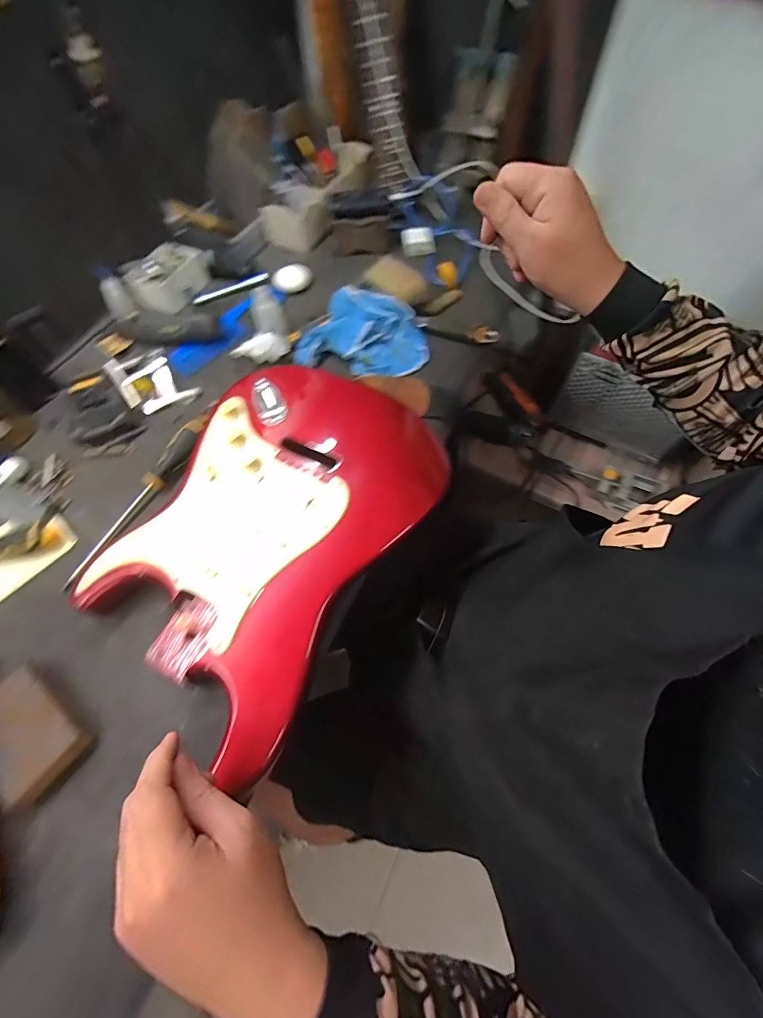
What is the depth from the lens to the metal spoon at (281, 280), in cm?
67.6
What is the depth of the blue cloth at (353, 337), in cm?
59.5
